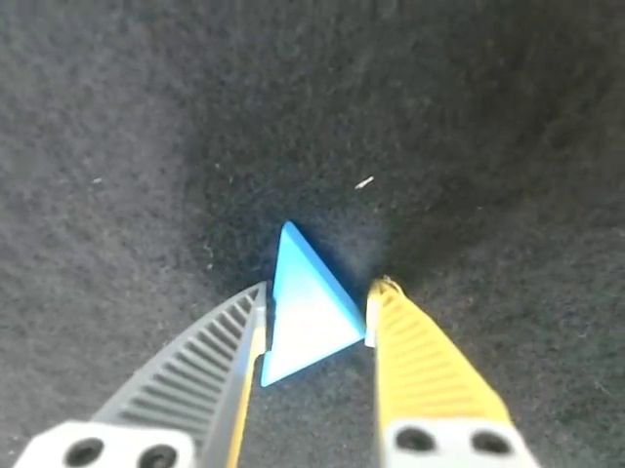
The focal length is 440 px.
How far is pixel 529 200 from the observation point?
106 mm

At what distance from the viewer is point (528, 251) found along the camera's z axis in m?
0.113

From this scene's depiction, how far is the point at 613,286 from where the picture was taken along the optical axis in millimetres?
120

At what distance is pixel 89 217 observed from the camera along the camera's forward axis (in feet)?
0.330

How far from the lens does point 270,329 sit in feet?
0.376

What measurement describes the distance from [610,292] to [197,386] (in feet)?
0.364

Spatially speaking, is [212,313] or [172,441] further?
[212,313]

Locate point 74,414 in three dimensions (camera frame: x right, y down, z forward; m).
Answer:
(-0.067, 0.055, 0.131)

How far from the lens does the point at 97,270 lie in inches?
4.23

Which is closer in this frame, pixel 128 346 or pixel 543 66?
pixel 543 66

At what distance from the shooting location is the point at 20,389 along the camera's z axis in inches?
4.91

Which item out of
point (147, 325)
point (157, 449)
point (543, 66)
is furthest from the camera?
point (147, 325)

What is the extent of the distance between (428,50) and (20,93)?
0.080m

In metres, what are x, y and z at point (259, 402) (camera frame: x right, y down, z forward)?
(-0.013, 0.052, 0.133)

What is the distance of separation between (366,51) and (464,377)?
6.7 cm

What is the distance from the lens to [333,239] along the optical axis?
108 mm

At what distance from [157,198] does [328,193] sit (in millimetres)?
38

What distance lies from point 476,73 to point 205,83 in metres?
0.055

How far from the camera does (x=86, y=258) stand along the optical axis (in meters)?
0.106

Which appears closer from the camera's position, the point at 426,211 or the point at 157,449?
the point at 157,449

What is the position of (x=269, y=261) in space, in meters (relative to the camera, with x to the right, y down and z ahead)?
(-0.008, 0.008, 0.110)

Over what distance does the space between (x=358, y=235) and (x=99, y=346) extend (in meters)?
0.075

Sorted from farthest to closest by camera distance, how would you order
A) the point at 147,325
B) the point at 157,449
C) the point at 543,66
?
1. the point at 147,325
2. the point at 543,66
3. the point at 157,449
